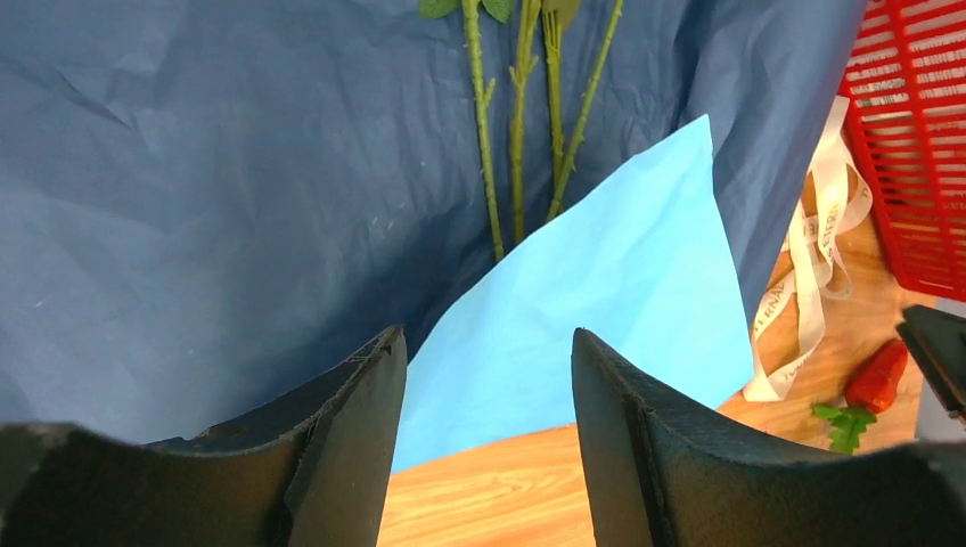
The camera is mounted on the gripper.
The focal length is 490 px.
1. Please say whether the blue paper at (622, 272) lies to the right of the robot's hand. Answer yes or no.
yes
2. How far away is the cream woven ribbon at (840, 215) from the hand's fingertips? Reply in plain English.
approx 44.9 cm
3. Quick check: fingertips to the blue paper at (622, 272), along the approach axis, how far? Reply in plain English.
Roughly 9.3 cm.
